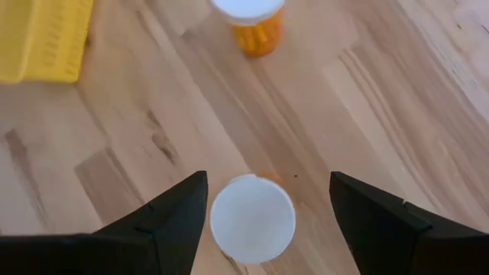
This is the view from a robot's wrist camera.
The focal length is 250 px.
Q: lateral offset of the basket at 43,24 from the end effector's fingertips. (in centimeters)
left: 14.9 centimeters

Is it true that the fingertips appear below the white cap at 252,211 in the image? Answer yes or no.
no

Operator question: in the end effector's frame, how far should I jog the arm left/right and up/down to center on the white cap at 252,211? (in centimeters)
left: 0.9 centimeters; down: 2.4 centimeters

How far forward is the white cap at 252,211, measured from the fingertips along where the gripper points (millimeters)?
11 millimeters

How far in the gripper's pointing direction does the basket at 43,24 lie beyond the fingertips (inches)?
3.3 inches

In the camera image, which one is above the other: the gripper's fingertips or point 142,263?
the gripper's fingertips

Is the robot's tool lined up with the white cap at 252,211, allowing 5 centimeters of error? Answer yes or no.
yes

